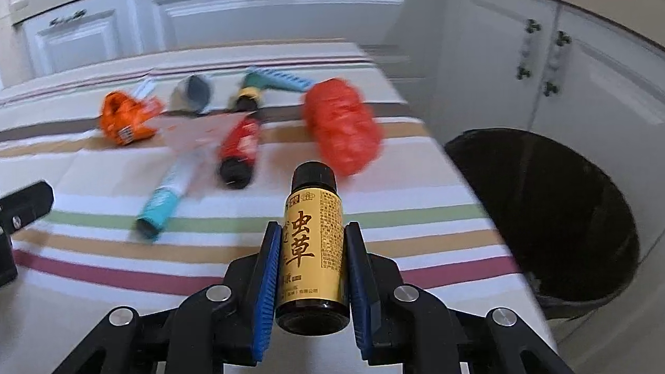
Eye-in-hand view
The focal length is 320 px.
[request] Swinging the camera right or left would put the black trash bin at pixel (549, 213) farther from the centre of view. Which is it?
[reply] left
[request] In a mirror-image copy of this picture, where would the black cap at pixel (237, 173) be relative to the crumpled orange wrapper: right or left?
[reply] left
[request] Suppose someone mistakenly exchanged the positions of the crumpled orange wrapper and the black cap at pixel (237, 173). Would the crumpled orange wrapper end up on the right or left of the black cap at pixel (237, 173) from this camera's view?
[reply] right
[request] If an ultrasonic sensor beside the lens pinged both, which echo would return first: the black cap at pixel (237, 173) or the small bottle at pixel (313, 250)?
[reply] the small bottle
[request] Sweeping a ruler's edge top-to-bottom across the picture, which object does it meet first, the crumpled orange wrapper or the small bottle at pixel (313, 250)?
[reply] the crumpled orange wrapper
